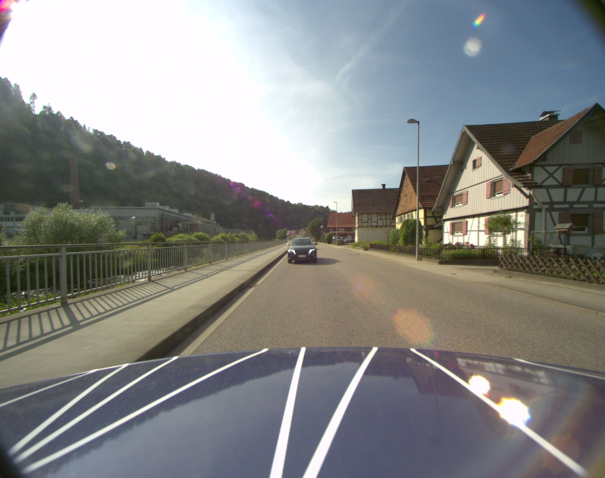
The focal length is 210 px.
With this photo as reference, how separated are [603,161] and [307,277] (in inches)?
664

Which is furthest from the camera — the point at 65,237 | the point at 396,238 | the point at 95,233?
the point at 95,233

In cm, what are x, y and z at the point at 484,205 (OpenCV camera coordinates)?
(1277, -255, 1502)

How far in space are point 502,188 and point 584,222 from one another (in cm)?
398

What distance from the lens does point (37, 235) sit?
28.2 m

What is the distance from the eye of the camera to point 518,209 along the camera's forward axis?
12093mm

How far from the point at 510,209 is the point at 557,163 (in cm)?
290

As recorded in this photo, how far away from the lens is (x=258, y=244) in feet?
77.2

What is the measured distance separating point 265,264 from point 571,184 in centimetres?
1722

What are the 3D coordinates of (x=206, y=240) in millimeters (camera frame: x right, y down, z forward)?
(-32639, -164, 71242)

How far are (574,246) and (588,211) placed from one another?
197 cm

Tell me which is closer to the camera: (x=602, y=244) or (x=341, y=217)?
(x=602, y=244)

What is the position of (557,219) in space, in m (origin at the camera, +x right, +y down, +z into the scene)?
(13.76, -1.19, 11.51)

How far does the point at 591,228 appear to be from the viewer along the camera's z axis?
11342mm

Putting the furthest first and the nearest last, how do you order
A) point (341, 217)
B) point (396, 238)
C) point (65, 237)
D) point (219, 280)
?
point (341, 217)
point (65, 237)
point (396, 238)
point (219, 280)

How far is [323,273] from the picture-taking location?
9819mm

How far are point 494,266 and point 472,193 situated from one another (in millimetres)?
8538

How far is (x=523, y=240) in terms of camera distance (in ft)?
39.5

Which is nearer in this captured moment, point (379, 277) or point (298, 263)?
point (379, 277)

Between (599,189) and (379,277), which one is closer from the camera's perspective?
(379,277)

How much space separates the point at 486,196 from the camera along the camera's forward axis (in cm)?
1487

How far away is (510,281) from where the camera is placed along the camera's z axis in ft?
22.5

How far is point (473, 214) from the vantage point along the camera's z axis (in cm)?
1617
